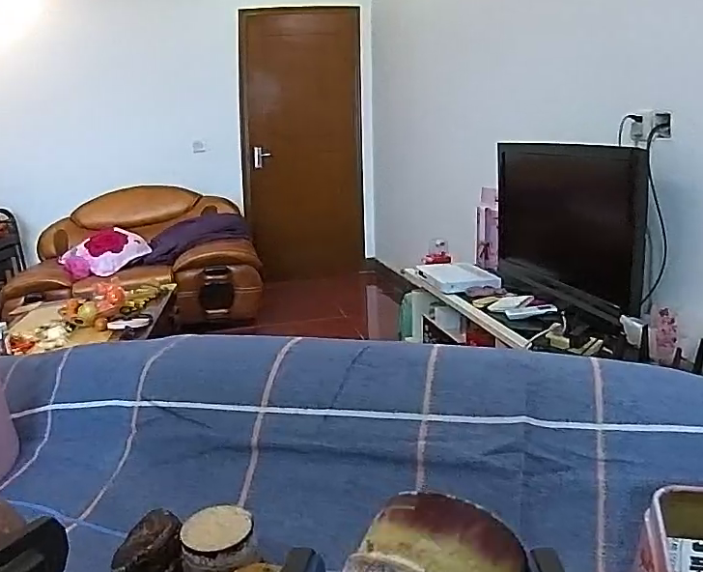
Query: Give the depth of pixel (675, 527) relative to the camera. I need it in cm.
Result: about 21 cm
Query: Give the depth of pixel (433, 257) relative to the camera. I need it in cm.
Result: about 245 cm
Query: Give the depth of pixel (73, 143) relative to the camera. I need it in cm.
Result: about 388 cm
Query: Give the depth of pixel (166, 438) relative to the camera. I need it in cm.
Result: about 33 cm
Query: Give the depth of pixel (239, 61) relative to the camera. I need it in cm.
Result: about 409 cm
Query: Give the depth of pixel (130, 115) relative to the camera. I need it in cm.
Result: about 396 cm
